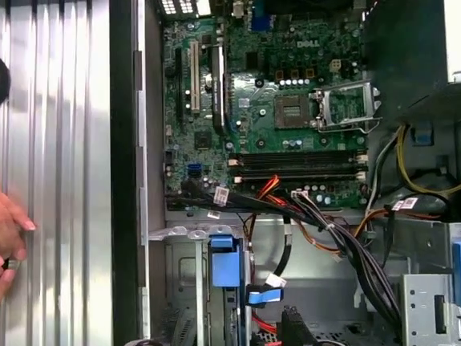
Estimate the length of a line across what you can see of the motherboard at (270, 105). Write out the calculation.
True size ≈ 24.0 cm
Opposite edges: (164, 105), (365, 105)
Size in pixels = 365 − 164 = 201 px
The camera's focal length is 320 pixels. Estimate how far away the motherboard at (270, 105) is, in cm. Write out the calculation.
Depth = focal length × true size ÷ size in pixels = 320 × 24.0 ÷ 201 = 38.2 cm
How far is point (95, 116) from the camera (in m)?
0.427
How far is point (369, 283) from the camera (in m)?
0.273
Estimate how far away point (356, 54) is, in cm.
38.0
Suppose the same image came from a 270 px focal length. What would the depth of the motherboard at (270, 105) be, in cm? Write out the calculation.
Depth = focal length × true size ÷ size in pixels = 270 × 24.0 ÷ 201 = 32.2 cm
